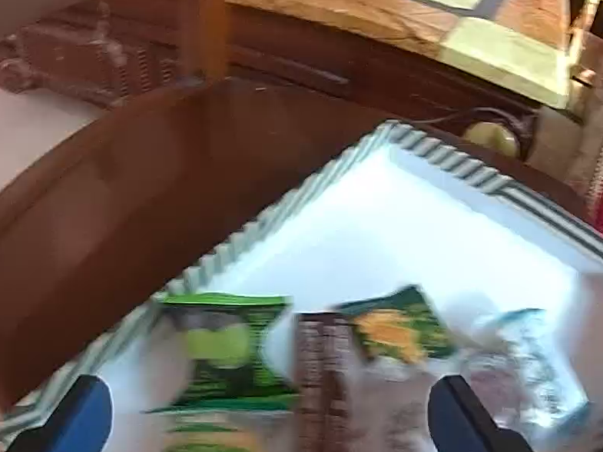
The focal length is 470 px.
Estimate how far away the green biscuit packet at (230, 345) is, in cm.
22.6
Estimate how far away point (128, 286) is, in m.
0.275
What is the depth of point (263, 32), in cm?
64.3
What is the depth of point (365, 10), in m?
0.545
